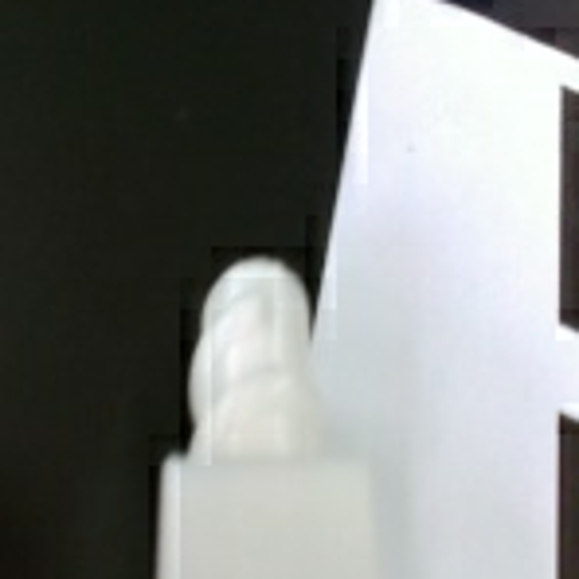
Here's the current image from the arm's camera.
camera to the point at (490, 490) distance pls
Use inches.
5.0
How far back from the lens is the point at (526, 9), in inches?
7.3
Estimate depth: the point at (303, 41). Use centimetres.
17.2
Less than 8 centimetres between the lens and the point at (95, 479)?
No
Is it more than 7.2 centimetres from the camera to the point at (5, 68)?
Yes
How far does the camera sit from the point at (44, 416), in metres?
0.121
